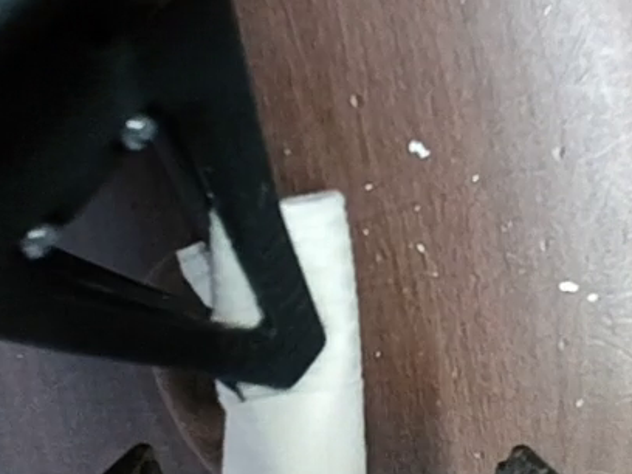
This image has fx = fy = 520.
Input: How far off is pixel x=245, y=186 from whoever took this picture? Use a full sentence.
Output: Pixel x=245, y=186 has a depth from the camera of 8.7 centimeters.
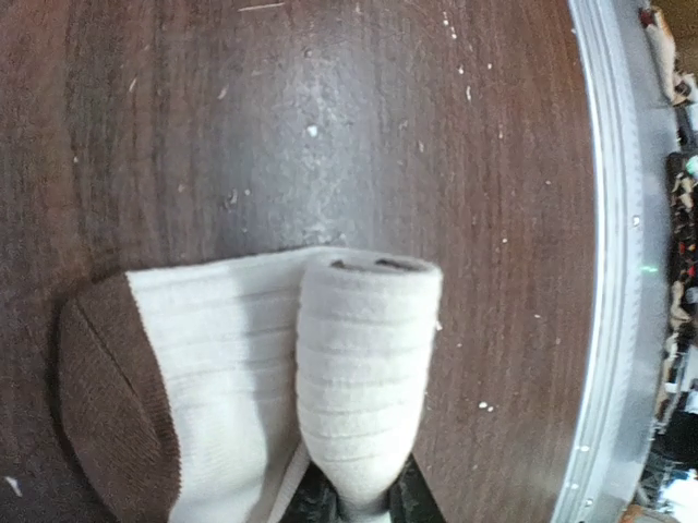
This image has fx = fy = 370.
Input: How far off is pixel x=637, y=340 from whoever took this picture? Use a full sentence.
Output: Pixel x=637, y=340 has a depth from the camera of 29.4 centimeters.
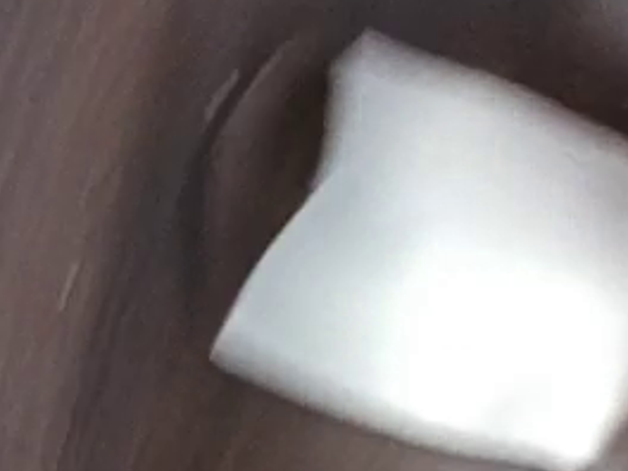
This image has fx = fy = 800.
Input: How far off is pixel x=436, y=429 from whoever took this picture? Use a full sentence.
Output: Pixel x=436, y=429 has a depth from the camera of 16.5 centimeters.
